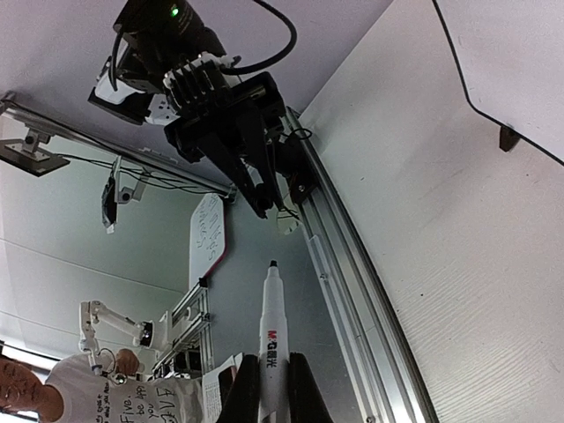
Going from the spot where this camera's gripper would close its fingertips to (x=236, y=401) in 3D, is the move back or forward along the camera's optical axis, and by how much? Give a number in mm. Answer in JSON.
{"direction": "back", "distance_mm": 28}

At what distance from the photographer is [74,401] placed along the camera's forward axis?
26.41 inches

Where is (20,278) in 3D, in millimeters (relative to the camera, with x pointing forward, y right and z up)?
(1618, -1841, -479)

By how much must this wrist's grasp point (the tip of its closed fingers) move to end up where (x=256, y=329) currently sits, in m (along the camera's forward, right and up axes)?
(0.519, -0.044, -0.196)

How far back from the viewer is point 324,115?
669mm

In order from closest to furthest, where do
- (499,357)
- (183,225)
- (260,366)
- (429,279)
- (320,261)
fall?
(260,366), (499,357), (429,279), (320,261), (183,225)

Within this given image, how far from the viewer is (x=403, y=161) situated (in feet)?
1.456

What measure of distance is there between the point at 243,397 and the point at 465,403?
1.083ft

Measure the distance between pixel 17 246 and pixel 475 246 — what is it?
2191 millimetres

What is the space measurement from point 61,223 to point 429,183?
1.739 m

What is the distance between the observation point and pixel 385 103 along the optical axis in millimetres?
513

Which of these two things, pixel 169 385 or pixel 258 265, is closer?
pixel 258 265

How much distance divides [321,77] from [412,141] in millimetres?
378

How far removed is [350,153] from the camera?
0.556 meters

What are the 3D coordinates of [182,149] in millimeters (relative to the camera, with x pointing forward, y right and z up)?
(234, -75, 51)

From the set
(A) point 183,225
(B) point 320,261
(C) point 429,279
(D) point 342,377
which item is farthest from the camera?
(A) point 183,225

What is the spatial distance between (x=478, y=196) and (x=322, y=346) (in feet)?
1.054

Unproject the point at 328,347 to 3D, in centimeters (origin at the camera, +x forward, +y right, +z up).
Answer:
(44.0, 8.2, -21.1)

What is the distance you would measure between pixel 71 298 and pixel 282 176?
204.3 centimetres

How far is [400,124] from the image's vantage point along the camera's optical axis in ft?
1.534

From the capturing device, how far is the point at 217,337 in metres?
0.734

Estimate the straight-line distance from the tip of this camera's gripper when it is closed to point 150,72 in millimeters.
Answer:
273

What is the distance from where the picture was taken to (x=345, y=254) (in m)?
0.478

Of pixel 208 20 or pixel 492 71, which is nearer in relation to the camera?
pixel 492 71

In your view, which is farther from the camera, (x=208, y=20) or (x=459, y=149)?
(x=208, y=20)

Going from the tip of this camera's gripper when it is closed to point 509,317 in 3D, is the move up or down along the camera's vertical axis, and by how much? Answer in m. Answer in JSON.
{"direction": "down", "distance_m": 0.062}

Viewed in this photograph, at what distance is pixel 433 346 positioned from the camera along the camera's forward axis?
311 mm
